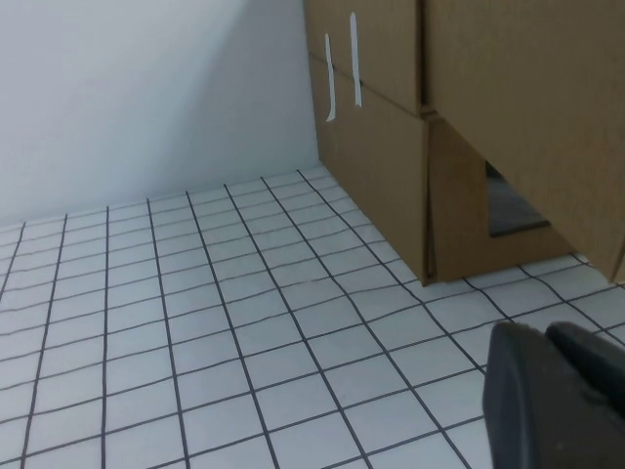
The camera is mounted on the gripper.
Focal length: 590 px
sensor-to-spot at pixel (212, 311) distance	49cm.
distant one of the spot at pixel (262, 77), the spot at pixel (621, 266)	The spot at pixel (262, 77).
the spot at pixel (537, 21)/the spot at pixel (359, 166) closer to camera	The spot at pixel (537, 21).
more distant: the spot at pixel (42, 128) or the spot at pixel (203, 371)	The spot at pixel (42, 128).
